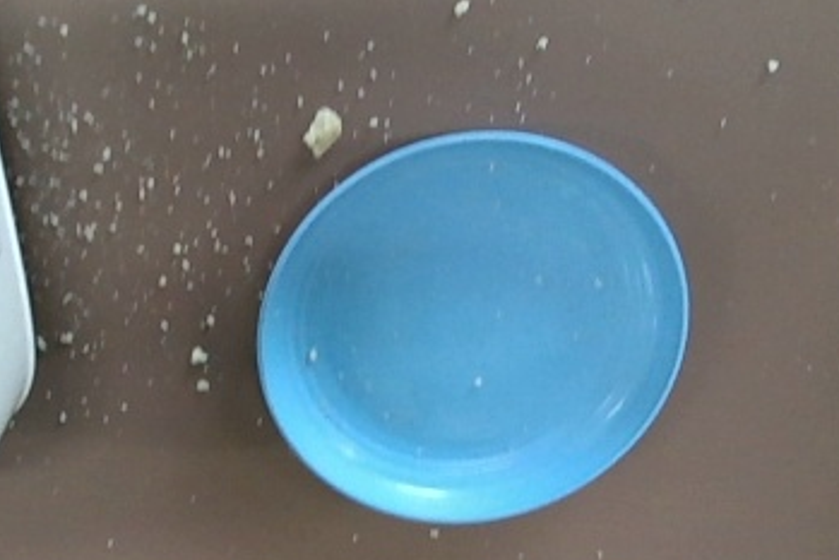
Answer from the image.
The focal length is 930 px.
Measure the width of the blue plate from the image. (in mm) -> 195
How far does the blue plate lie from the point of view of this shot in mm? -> 442
